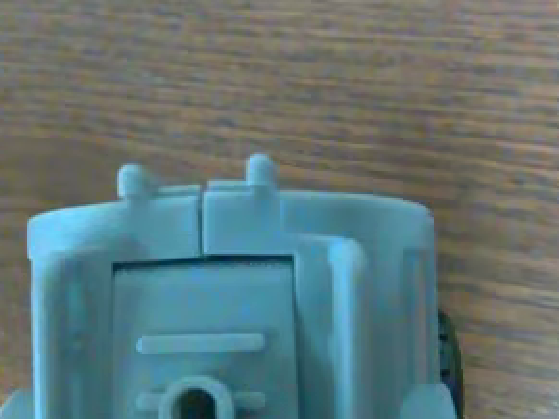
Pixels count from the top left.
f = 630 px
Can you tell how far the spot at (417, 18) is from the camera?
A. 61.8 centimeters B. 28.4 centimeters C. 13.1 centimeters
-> C.
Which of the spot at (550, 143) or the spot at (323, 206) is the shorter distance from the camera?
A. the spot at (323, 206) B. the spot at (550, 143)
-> A.
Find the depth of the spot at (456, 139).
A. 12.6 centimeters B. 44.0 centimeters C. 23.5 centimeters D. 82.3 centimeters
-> A.
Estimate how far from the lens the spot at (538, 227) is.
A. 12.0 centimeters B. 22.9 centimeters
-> A.
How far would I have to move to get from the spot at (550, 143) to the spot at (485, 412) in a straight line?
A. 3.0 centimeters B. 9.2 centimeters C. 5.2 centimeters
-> C.
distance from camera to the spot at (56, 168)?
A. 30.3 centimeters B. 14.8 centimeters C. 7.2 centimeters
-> B.
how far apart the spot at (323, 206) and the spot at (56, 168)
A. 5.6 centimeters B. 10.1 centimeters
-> B.
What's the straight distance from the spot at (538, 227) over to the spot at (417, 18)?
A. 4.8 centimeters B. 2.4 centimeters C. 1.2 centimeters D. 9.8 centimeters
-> A.
